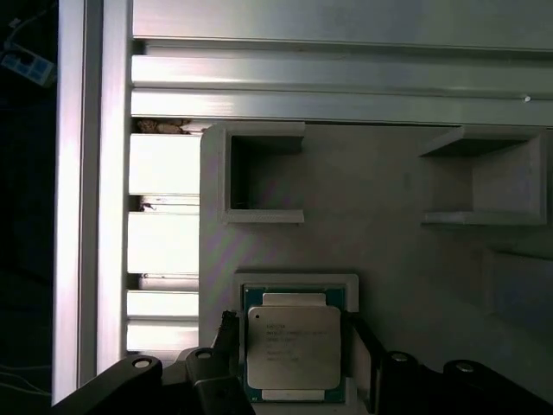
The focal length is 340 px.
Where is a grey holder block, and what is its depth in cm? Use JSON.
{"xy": [490, 169], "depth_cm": 15.4}
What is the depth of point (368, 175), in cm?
16.7
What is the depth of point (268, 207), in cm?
16.7
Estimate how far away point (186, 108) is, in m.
0.17
